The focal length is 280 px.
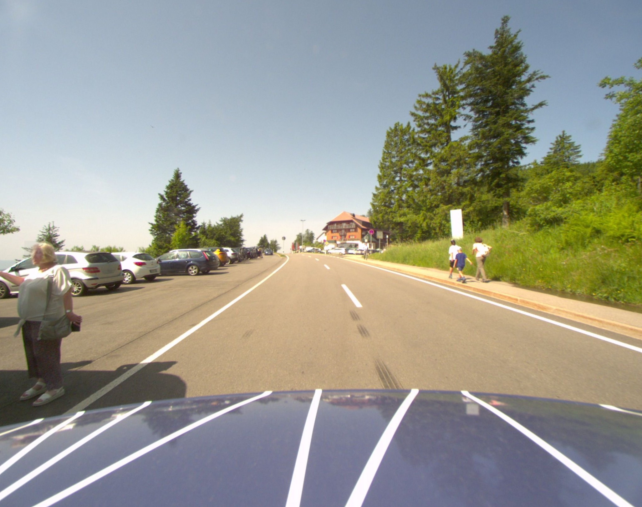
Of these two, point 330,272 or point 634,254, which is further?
point 330,272

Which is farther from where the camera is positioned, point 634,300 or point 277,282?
point 277,282

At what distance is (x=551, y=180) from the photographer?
1199 cm

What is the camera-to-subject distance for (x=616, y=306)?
7.03 metres

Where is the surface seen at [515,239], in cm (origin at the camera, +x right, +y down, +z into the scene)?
(905, -68, 1339)

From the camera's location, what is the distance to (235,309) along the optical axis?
7729 mm

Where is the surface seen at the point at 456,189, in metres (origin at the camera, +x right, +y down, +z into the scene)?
(14.34, -6.87, 30.28)

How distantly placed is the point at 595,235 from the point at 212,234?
6174 cm

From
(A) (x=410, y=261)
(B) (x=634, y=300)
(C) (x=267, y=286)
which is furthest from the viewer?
(A) (x=410, y=261)

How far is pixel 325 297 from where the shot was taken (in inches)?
356

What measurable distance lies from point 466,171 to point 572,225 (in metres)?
22.6

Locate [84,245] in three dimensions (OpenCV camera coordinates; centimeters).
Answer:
(-2722, -89, 3235)

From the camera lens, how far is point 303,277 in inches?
588

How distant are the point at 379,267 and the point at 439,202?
15.2 m

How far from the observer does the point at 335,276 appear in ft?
49.8

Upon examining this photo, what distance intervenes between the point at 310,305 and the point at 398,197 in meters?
37.5

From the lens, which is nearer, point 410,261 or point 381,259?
point 410,261

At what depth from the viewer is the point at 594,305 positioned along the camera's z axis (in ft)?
24.4

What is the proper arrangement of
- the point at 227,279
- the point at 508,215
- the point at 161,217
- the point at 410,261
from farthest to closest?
the point at 161,217
the point at 508,215
the point at 410,261
the point at 227,279

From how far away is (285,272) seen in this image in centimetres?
1768

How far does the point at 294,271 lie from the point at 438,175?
21619 millimetres

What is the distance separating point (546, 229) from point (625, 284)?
16.6ft

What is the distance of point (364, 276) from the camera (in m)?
14.7
